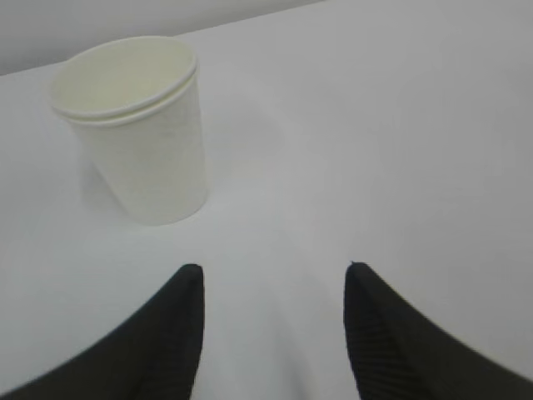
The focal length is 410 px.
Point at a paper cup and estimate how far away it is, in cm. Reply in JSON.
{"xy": [127, 93], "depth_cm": 21.5}
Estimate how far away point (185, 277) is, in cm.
10.4
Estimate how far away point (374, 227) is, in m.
0.22
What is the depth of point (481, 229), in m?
0.21
